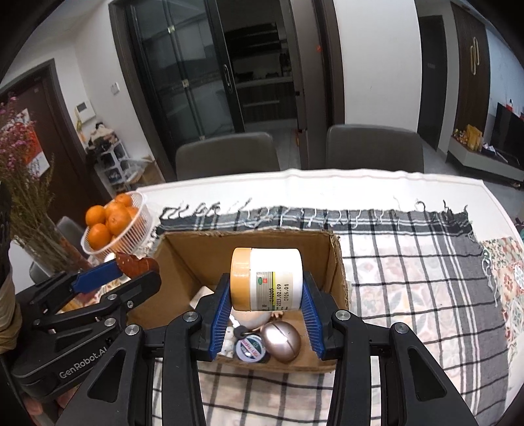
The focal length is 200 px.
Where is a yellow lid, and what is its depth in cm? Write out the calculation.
Pixel: (241, 261)
Edges: (240, 310), (241, 247)
Apparent size = sqrt((241 - 240)**2 + (310 - 247)**2) = 63 px
Real size ~ 3.5 cm
Depth = focal length * real size / apparent size = 200 * 3.5 / 63 = 11.1 cm
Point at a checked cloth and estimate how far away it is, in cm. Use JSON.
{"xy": [413, 266], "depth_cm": 30.9}
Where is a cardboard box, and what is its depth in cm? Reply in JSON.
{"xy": [192, 261], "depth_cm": 30.0}
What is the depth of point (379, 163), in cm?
56.2
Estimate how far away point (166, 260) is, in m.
0.261
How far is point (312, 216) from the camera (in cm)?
44.8
